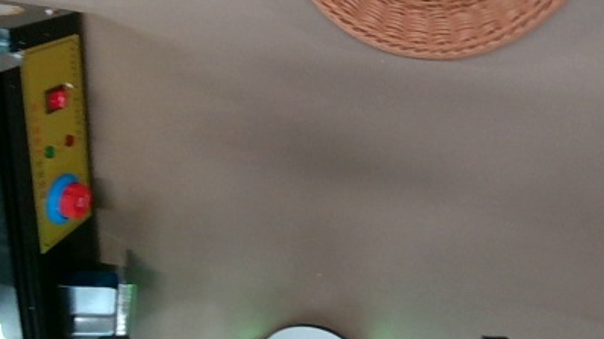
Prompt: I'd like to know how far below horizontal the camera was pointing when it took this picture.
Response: Approximately 62 deg

